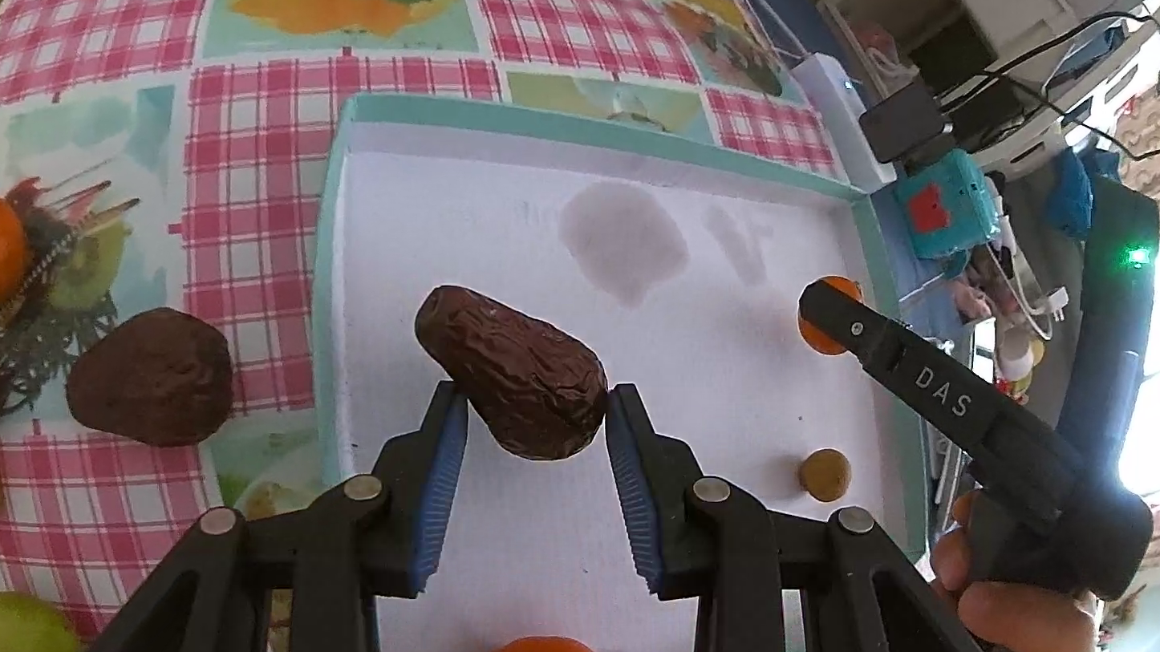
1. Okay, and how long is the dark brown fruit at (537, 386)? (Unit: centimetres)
5.1 centimetres.
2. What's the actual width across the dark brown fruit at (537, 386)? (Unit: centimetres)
2.7 centimetres.
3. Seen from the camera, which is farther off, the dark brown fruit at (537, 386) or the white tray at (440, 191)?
The white tray.
